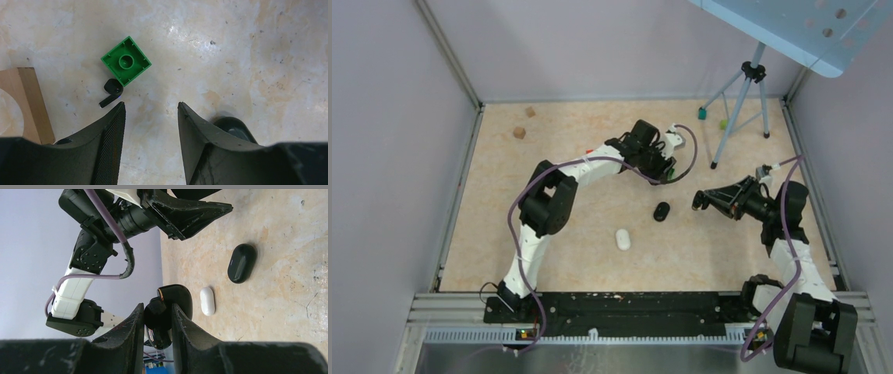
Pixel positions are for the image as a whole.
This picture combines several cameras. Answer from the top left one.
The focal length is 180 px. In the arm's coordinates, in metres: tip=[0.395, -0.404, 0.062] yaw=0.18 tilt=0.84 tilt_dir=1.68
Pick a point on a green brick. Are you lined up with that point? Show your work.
Green brick: at (125, 61)
Going straight down, the gripper lands at: (149, 100)
Gap right in the picture ~ -0.022 m
Gap up in the picture ~ 0.037 m
Picture right, in the arm's axes = (cos(yaw), sin(yaw)) = (cos(0.18), sin(0.18)) = (0.984, 0.179)
Picture up, in the arm's axes = (-sin(yaw), cos(yaw)) = (-0.179, 0.984)
Move = gap right * picture right + gap up * picture up = -0.022 * (0.984, 0.179) + 0.037 * (-0.179, 0.984) = (-0.028, 0.032) m
Goal = tip + move = (0.395, -0.404) + (-0.028, 0.032) = (0.367, -0.372) m
Length of the move = sqrt((-0.028)**2 + 0.032**2) = 0.043 m
Lined up (within 0.02 m)? 0.043 >= 0.02, so no
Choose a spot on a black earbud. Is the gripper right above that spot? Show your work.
Black earbud: at (111, 91)
Going straight down, the gripper lands at: (149, 100)
Gap right in the picture ~ -0.036 m
Gap up in the picture ~ 0.011 m
Picture right, in the arm's axes = (cos(yaw), sin(yaw)) = (cos(0.18), sin(0.18)) = (0.984, 0.179)
Picture up, in the arm's axes = (-sin(yaw), cos(yaw)) = (-0.179, 0.984)
Move = gap right * picture right + gap up * picture up = -0.036 * (0.984, 0.179) + 0.011 * (-0.179, 0.984) = (-0.037, 0.004) m
Goal = tip + move = (0.395, -0.404) + (-0.037, 0.004) = (0.358, -0.400) m
Length of the move = sqrt((-0.037)**2 + 0.004**2) = 0.037 m
Lined up (within 0.02 m)? 0.037 >= 0.02, so no
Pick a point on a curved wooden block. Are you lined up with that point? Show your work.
Curved wooden block: at (25, 100)
Going straight down, the gripper lands at: (149, 100)
Gap right in the picture ~ -0.104 m
Gap up in the picture ~ 0.004 m
Picture right, in the arm's axes = (cos(yaw), sin(yaw)) = (cos(0.18), sin(0.18)) = (0.984, 0.179)
Picture up, in the arm's axes = (-sin(yaw), cos(yaw)) = (-0.179, 0.984)
Move = gap right * picture right + gap up * picture up = -0.104 * (0.984, 0.179) + 0.004 * (-0.179, 0.984) = (-0.103, -0.015) m
Goal = tip + move = (0.395, -0.404) + (-0.103, -0.015) = (0.292, -0.419) m
Length of the move = sqrt((-0.103)**2 + (-0.015)**2) = 0.104 m
Lined up (within 0.02 m)? 0.104 >= 0.02, so no
